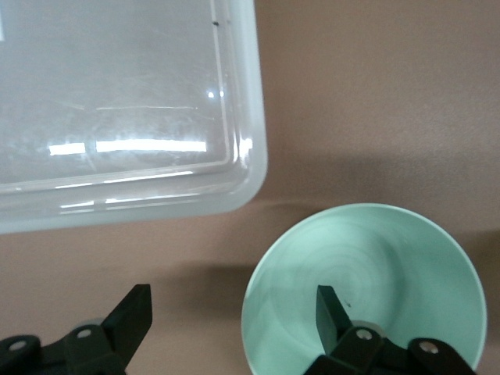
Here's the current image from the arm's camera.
**How far must you still advance to be level with the bowl @ (390, 266)? Report lengths in centimeters.**
2.4 centimetres

**Tell me the horizontal and vertical moves to align the end effector with the box @ (248, 168). Report lengths in centimeters.**
0.9 centimetres to the right, 7.5 centimetres up

**Depth estimate for the box @ (248, 168), please. Report lengths in centimeters.**
8.9 centimetres

**In which lateral direction, left or right, does the bowl @ (390, 266) sit relative to the gripper?**
Right

**For the bowl @ (390, 266), give the up-or-down offset from the gripper's boresight in the wrist image. Report lengths in centimeters.**
1.3 centimetres up

